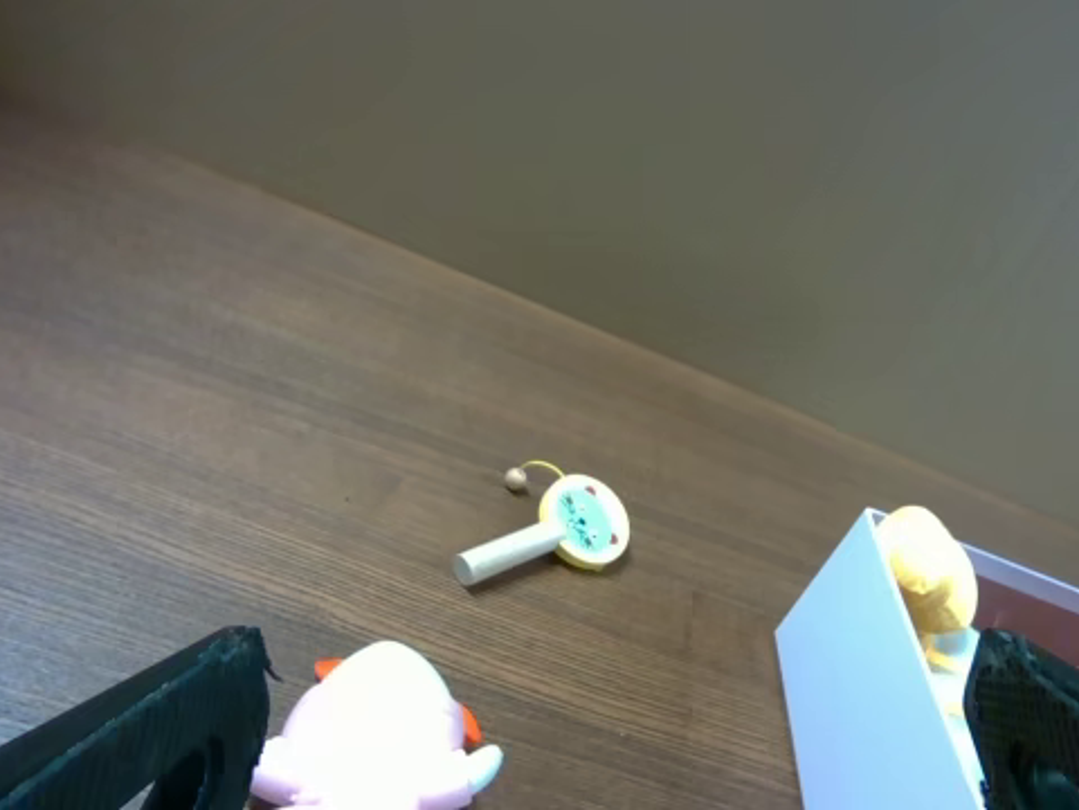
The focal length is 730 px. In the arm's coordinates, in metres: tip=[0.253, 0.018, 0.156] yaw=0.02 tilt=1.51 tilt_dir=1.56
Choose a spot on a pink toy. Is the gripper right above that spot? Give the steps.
Pink toy: at (363, 754)
Going straight down, the gripper lands: below the image
Error right in the image ≈ -0.024 m
Error up in the image ≈ 0.064 m
Image right, in the arm's axes = (cos(yaw), sin(yaw)) = (cos(0.02), sin(0.02)) = (1.000, 0.020)
Image up, in the arm's axes = (-sin(yaw), cos(yaw)) = (-0.020, 1.000)
Move = error right · image right + error up · image up = -0.024 · (1.000, 0.020) + 0.064 · (-0.020, 1.000) = (-0.025, 0.064) m
Target = tip + move = (0.253, 0.018) + (-0.025, 0.064) = (0.228, 0.082) m
Distance to move = √((-0.025)² + 0.064²) = 0.069 m
Lined up (within 0.02 m)? 0.069 ≥ 0.02, so no
